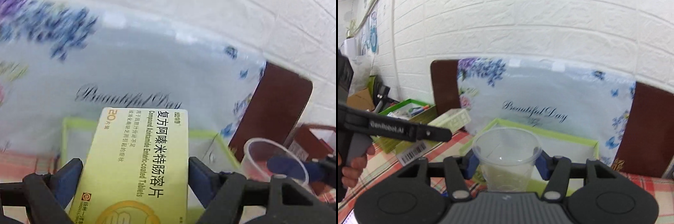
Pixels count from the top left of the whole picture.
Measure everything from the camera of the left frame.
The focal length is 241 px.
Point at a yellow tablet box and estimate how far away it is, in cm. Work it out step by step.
Location: (138, 169)
Endpoints: (82, 170), (187, 172)
Apparent size = sqrt((187 - 82)**2 + (172 - 170)**2) = 105 px
Physical size ~ 5.8 cm
Depth = focal length * physical size / apparent size = 241 * 5.8 / 105 = 13.3 cm
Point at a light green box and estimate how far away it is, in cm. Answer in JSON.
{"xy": [215, 139], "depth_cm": 42.6}
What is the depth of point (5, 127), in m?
0.35
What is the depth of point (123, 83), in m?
0.36
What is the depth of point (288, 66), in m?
0.44
